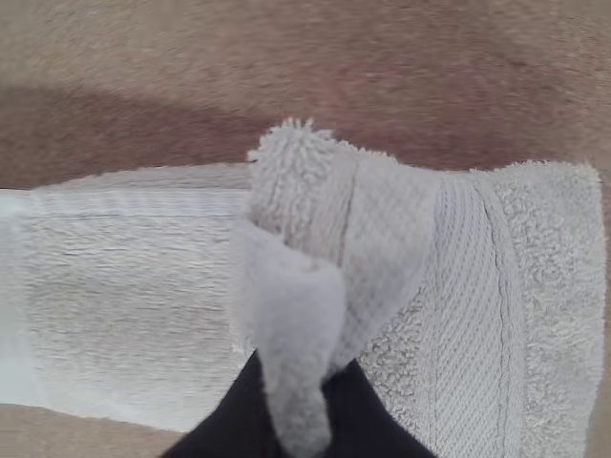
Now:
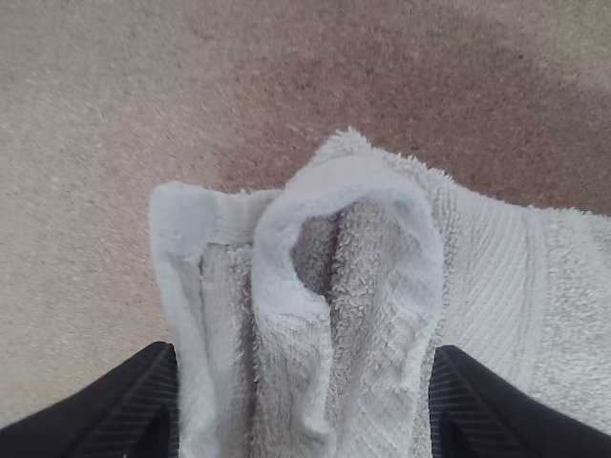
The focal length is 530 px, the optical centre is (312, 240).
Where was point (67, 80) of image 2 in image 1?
out of view
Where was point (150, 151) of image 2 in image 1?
out of view
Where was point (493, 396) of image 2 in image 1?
on the gripper
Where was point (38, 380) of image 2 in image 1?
out of view
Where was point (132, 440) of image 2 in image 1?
on the gripper
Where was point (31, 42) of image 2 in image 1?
out of view
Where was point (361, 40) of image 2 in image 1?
out of view
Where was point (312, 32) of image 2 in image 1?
out of view
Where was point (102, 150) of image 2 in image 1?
out of view
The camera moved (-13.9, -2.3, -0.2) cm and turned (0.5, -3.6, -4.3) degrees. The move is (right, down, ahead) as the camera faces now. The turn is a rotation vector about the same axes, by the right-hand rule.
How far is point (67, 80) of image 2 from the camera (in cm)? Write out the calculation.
Match in image 1: out of view, so can't triangulate
Estimated depth ≈ 16.5 cm
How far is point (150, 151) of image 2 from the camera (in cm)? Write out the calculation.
Match in image 1: out of view, so can't triangulate
Estimated depth ≈ 17.0 cm
